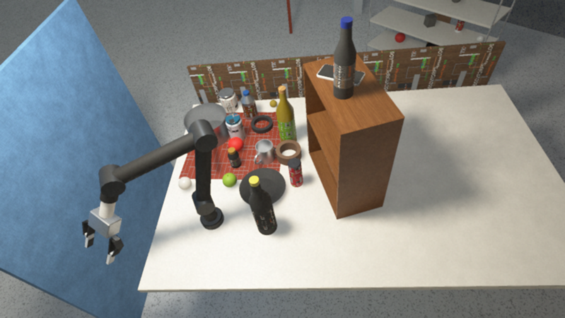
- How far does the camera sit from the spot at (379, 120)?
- 2.9 feet
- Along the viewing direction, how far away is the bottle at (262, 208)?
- 3.5 feet
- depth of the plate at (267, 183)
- 4.5 feet
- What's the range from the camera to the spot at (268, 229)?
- 3.9 feet
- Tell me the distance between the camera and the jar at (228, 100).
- 5.3 feet
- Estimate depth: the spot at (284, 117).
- 4.4 feet
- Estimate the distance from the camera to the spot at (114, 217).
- 3.4 feet
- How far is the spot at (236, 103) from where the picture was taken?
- 5.4 feet
